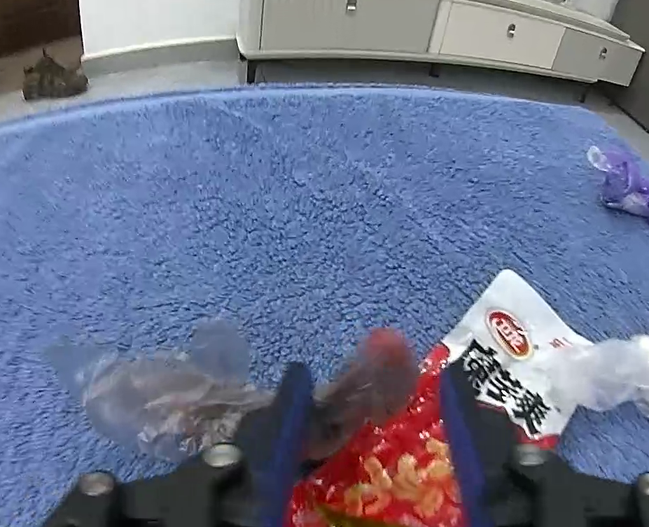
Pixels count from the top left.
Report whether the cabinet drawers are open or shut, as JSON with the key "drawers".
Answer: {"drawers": "shut"}
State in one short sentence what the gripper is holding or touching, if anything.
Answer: A red and white food packet is between the gripper's jaws, though it's unclear whether they are gripping it.
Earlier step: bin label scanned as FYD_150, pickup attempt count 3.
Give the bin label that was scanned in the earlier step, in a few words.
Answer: FYD_150
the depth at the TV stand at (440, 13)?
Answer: 121.9 cm
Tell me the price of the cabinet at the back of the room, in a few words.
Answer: Can't tell from the photo.
